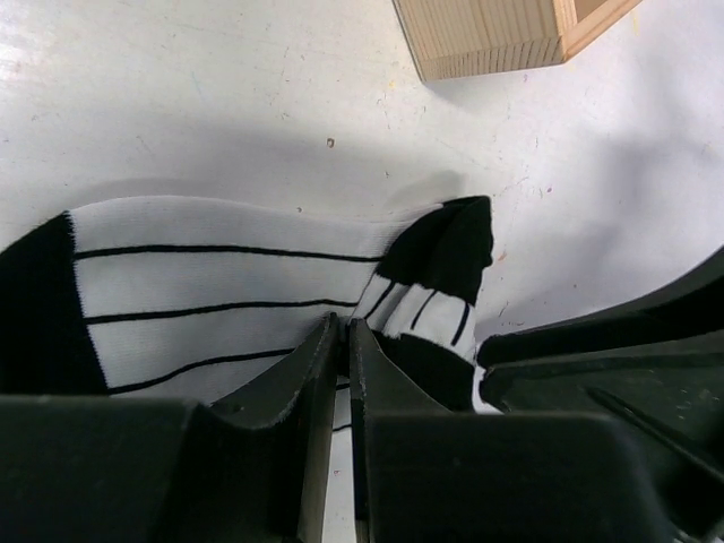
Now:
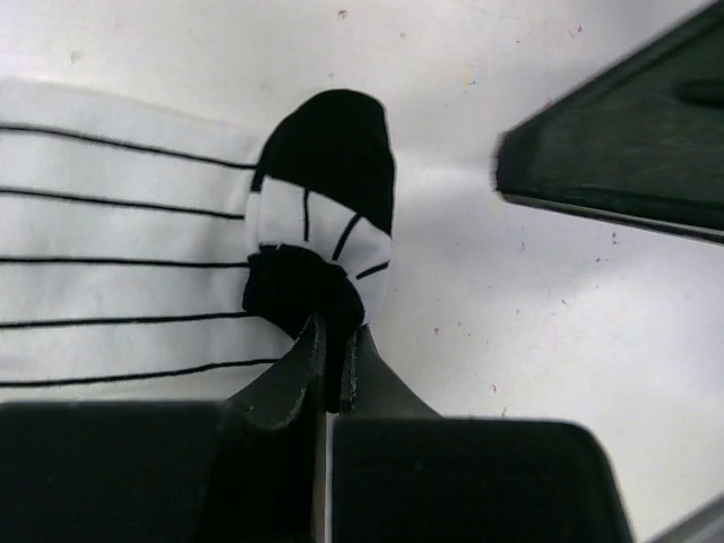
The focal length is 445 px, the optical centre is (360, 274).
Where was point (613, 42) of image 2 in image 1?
[572, 206]
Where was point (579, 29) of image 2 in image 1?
[549, 190]
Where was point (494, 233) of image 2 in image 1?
hidden
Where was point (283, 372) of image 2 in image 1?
on the gripper
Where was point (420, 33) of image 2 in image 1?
[405, 174]
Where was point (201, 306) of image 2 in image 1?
hidden
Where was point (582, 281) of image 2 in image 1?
hidden
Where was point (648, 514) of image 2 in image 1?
out of view
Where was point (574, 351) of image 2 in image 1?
hidden
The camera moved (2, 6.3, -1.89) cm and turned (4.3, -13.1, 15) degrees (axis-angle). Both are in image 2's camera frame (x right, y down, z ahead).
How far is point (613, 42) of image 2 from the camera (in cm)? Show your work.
In image 1: (572, 206)
Lens distortion: small
With the camera's turn undone = (572, 206) rotated by (-4.3, 13.1, -15) degrees = (684, 159)
Disparity in y = 159 − 42 = 117 px
Pixels from centre = 159 − 274 = -115 px
Depth = (focal length × move down − pixels from centre × move ahead) / disparity = (445 × 6.3 − (-115) × (-1.89)) / 117 = (2803.5 − 217.35) / 117 = 2586.15 / 117 = 22.1 cm
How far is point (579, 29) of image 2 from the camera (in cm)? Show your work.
In image 1: (549, 190)
Lens distortion: small
With the camera's turn undone = (549, 190) rotated by (-4.3, 13.1, -15) degrees = (650, 150)
Disparity in y = 150 − 29 = 121 px
Pixels from centre = 150 − 274 = -124 px
Depth = (focal length × move down − pixels from centre × move ahead) / disparity = (445 × 6.3 − (-124) × (-1.89)) / 121 = (2803.5 − 234.36) / 121 = 2569.14 / 121 = 21.2 cm
